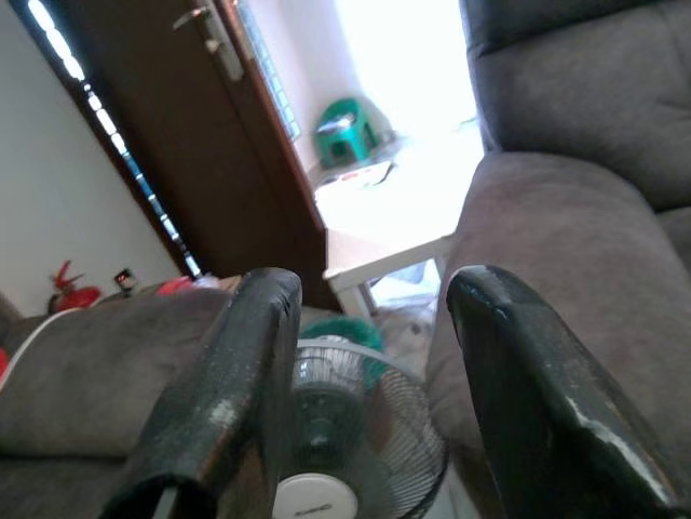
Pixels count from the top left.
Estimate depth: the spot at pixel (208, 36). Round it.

around 114cm

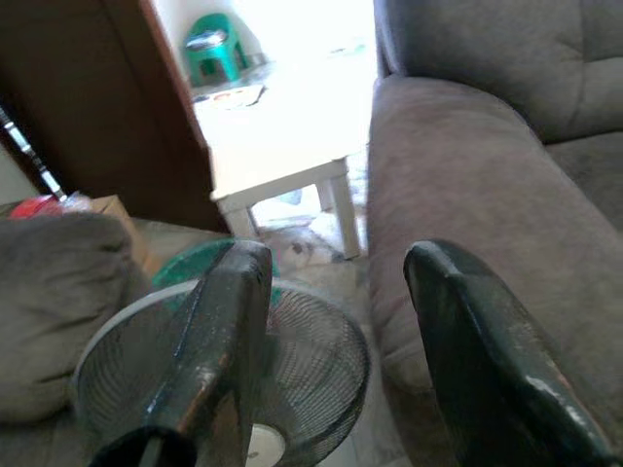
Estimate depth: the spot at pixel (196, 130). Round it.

around 113cm

